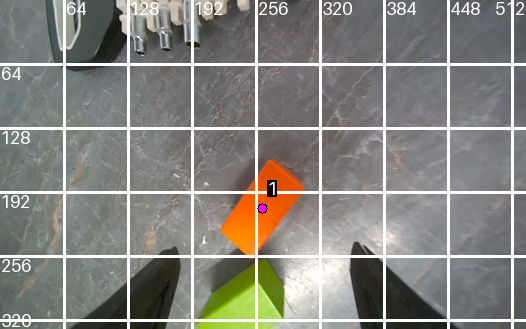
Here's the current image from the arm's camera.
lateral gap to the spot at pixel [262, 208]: left by 0.3 cm
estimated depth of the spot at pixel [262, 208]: 12.9 cm
